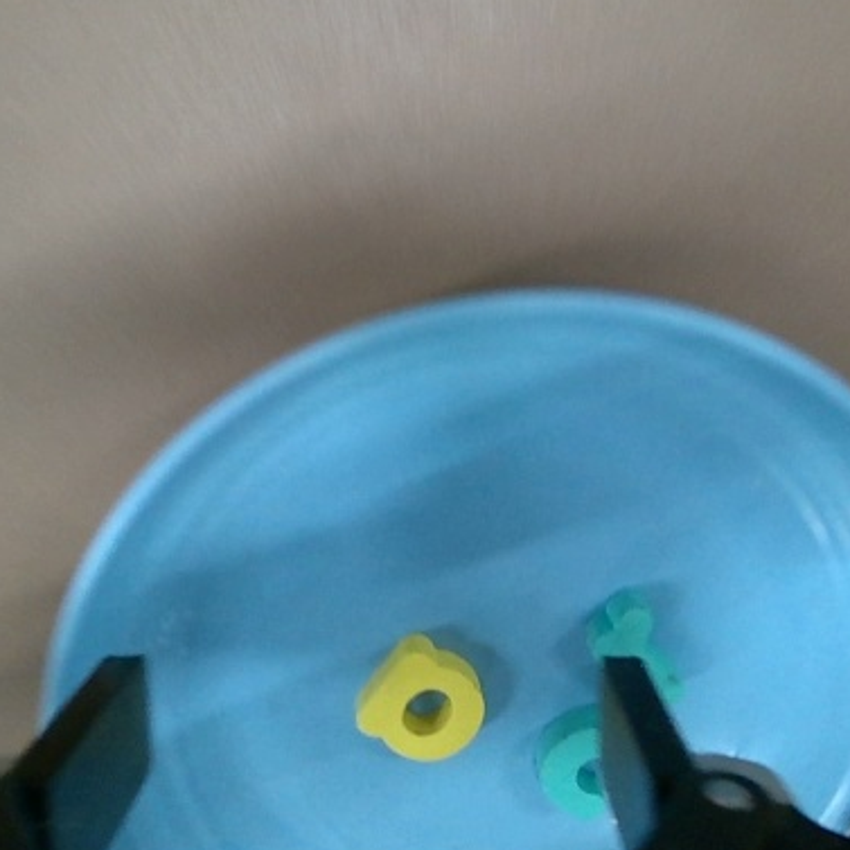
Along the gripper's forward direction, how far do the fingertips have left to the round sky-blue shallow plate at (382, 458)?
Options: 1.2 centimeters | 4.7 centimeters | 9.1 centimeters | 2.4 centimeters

2.4 centimeters

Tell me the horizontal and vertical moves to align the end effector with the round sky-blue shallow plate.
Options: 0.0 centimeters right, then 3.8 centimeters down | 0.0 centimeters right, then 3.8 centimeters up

0.0 centimeters right, then 3.8 centimeters up

